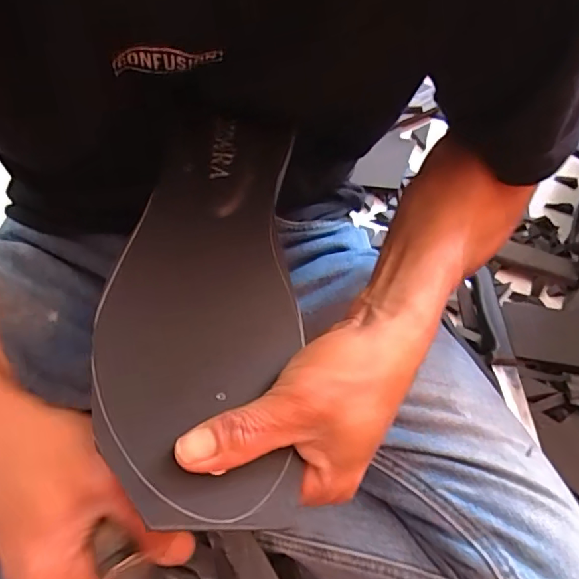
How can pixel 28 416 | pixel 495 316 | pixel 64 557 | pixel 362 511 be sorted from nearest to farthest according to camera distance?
pixel 64 557
pixel 28 416
pixel 362 511
pixel 495 316

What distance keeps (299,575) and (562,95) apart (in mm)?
357

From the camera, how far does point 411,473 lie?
343mm

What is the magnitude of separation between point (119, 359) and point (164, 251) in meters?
0.063

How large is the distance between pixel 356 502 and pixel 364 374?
6.75 inches

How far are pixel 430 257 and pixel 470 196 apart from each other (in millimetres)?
57

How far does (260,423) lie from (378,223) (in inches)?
17.80

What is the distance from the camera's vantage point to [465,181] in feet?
1.022

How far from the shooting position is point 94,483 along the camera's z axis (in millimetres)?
225

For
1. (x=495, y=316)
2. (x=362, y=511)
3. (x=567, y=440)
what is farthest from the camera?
(x=495, y=316)

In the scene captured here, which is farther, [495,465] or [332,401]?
[495,465]

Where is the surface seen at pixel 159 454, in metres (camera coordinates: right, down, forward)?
(-0.057, 0.072, 0.222)

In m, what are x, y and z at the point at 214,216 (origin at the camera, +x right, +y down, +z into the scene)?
(-0.042, -0.041, 0.289)

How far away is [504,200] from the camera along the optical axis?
1.037 ft

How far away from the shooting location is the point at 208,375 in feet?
0.801

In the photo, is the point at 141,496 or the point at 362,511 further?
the point at 362,511

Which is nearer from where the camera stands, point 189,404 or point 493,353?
point 189,404

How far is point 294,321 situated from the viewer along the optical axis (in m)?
0.264

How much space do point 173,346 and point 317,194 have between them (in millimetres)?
238

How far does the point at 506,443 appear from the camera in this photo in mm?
349

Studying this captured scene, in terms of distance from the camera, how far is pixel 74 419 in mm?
237

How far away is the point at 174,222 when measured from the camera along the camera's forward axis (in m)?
0.280

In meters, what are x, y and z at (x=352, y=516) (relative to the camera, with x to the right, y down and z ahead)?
(0.044, 0.156, 0.353)
